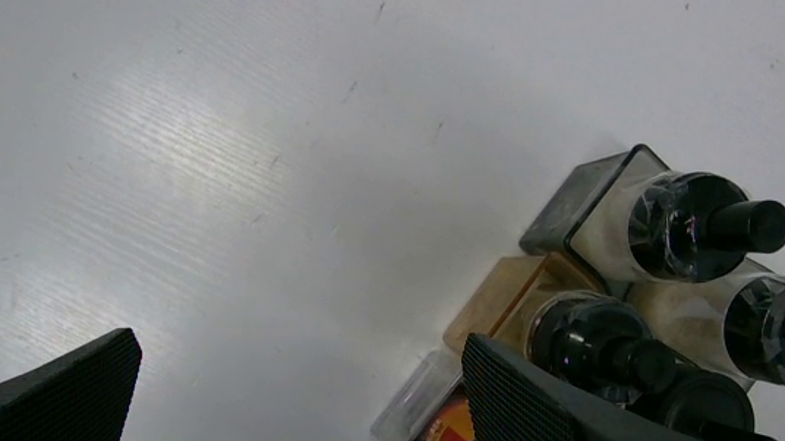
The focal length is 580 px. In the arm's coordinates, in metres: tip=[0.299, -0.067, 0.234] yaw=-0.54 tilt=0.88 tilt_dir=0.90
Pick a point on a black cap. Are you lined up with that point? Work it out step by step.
Black cap: pixel (750, 226)
Spot straight below the gripper: (260, 296)
Gap right in the picture ≈ 0.214 m
Gap up in the picture ≈ 0.041 m
Picture right, in the arm's axes = (cos(yaw), sin(yaw)) = (cos(-0.54), sin(-0.54)) = (0.858, -0.514)
Picture up, in the arm's axes = (-sin(yaw), cos(yaw)) = (0.514, 0.858)
Move = gap right * picture right + gap up * picture up = 0.214 * (0.858, -0.514) + 0.041 * (0.514, 0.858) = (0.205, -0.075) m
Target = tip + move = (0.299, -0.067) + (0.205, -0.075) = (0.504, -0.142) m
Length of the move = sqrt(0.205^2 + (-0.075)^2) = 0.218 m
Lined up (within 0.02 m)? 0.218 >= 0.02, so no
